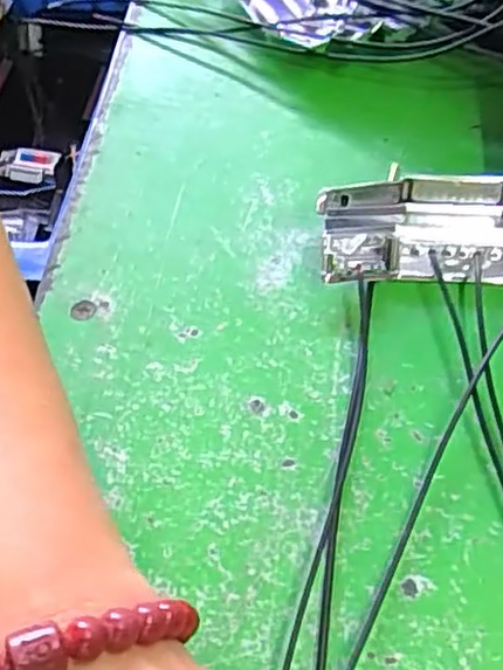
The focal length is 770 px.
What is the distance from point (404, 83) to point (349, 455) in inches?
7.42

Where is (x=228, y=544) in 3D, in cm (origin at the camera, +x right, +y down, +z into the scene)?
(-0.7, 6.5, 23.4)

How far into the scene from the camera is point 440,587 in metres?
0.22

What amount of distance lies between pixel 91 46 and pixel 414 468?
81.3 centimetres

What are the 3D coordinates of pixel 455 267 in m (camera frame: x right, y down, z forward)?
(0.075, -0.025, 0.281)

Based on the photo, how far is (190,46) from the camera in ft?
1.22

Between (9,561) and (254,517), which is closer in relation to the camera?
(9,561)

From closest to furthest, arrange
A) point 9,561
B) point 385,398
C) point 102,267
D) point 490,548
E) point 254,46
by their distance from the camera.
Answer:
point 9,561
point 490,548
point 385,398
point 102,267
point 254,46

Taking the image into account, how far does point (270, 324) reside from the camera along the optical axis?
27.9 cm

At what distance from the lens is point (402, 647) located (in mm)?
212

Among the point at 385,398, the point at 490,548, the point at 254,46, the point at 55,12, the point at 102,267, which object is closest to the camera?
the point at 490,548

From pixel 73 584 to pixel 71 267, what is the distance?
168 millimetres

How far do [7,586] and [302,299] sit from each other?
0.16 m

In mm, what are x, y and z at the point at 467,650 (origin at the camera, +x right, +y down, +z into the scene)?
(61, 89, 210)

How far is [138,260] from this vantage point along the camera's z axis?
300 mm

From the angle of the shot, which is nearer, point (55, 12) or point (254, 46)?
point (254, 46)

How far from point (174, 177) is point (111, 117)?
0.05m

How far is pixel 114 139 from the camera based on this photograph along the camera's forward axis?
0.34 metres

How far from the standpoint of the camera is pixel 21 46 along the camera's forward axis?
94.8 cm

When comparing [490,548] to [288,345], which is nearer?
[490,548]

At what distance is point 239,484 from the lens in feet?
0.80

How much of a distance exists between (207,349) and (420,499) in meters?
0.09

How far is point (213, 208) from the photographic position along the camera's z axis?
12.31 inches
